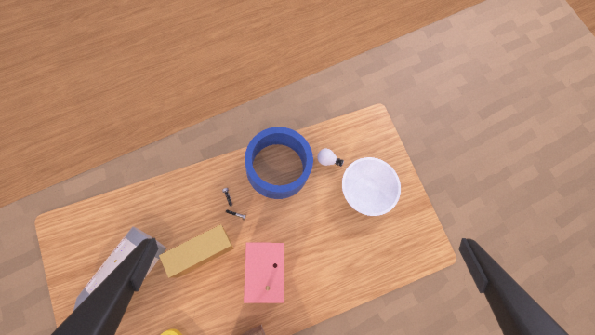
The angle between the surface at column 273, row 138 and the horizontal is 89°.
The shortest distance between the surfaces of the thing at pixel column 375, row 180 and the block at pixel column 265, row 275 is 110 mm.
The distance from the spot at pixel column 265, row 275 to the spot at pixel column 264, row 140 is 191 mm.
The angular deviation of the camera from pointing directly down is 17°.
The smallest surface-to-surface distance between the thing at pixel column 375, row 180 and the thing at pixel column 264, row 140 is 48 mm.
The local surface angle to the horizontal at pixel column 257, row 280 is 0°.
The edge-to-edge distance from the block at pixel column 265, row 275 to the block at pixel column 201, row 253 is 19 mm.
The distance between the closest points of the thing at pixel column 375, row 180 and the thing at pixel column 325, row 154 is 11 mm.
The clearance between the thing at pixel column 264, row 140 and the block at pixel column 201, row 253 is 71 mm.
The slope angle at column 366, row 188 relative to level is 0°.
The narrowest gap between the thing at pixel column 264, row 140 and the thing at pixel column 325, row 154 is 13 mm.
